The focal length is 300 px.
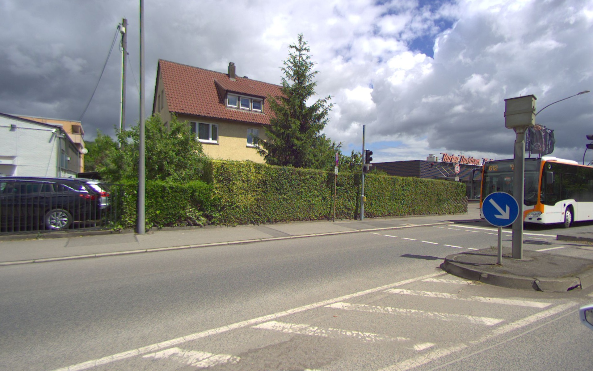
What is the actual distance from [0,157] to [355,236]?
25.8 metres

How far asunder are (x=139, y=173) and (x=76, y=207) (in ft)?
6.78

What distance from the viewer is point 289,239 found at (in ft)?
29.0

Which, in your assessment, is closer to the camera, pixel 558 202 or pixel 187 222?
pixel 187 222

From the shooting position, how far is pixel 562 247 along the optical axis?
7967 millimetres

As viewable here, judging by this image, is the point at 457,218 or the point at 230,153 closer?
the point at 457,218

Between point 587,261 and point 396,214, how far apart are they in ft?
33.4

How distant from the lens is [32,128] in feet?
76.7

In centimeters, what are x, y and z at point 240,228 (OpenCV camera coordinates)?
(-192, 129, 1005)

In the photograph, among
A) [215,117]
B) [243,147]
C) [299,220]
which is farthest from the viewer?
[243,147]

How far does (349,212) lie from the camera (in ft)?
45.7

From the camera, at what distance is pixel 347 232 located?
404 inches

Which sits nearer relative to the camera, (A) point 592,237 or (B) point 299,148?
(A) point 592,237

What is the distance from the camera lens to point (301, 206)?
12.3 meters

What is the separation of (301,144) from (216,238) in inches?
313

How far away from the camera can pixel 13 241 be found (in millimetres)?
7214

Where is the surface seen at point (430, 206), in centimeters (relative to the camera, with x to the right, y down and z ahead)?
(761, 107, 1759)

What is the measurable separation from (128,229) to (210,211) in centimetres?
248

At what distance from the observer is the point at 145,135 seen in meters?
10.5

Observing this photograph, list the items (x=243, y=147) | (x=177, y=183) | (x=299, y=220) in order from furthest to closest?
(x=243, y=147) → (x=299, y=220) → (x=177, y=183)

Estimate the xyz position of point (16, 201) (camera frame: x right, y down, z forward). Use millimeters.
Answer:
(-7094, 332, 7638)

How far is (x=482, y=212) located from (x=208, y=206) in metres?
7.98

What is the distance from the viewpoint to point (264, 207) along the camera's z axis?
1139 cm
